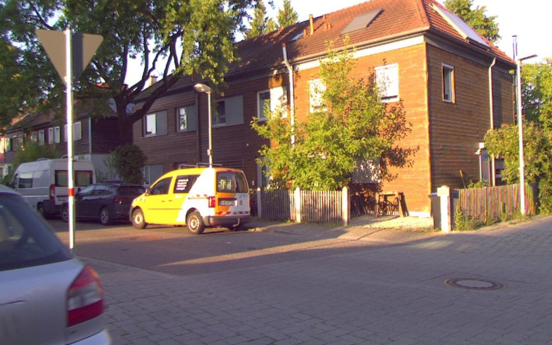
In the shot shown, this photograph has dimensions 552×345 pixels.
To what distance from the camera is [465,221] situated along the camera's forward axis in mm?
12435

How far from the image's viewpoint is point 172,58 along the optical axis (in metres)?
20.0

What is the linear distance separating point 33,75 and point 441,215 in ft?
47.6

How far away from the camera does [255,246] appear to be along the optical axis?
10.4 meters

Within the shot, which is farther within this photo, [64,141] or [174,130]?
[64,141]

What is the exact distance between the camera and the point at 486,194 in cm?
1348

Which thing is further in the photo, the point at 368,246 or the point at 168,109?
the point at 168,109

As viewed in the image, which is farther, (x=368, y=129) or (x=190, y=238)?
(x=368, y=129)

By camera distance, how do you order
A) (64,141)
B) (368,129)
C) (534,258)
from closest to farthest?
(534,258)
(368,129)
(64,141)

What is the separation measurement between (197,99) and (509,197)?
15492 mm

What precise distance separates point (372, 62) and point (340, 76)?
6.84 ft

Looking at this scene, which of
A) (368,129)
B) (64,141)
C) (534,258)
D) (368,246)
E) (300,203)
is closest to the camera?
(534,258)

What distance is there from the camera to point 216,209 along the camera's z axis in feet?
43.7

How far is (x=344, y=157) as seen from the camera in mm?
15582

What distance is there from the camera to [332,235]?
1254 cm

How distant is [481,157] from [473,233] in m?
9.01

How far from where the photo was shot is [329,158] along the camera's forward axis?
15.8 m

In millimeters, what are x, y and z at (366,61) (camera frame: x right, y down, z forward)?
(3301, -3928, 18246)

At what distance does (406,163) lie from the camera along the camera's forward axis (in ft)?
56.4

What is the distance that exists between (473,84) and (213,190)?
11.7 meters

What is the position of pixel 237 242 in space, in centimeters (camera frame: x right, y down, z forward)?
(-84, 150, 1101)

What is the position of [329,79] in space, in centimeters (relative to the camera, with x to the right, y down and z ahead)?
(173, -290, 1606)

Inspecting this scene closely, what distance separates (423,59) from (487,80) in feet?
16.4
